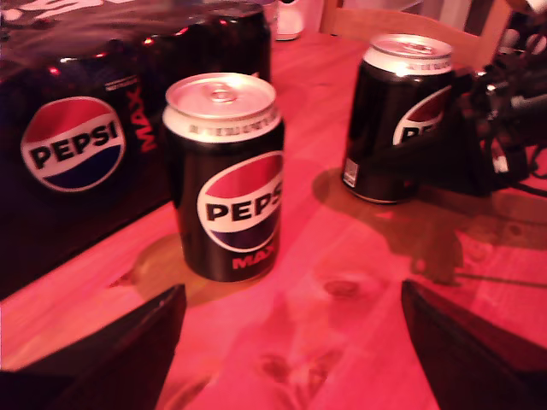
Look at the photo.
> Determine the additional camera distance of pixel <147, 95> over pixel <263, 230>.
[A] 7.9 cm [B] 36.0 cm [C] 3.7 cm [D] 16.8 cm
C
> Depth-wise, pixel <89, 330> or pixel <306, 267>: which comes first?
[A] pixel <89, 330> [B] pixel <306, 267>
A
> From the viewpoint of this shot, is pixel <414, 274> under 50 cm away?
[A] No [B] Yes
B
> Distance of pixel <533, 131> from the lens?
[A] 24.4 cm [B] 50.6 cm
A
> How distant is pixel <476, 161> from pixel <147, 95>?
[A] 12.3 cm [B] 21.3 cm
B
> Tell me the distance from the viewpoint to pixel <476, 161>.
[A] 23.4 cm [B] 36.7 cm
A
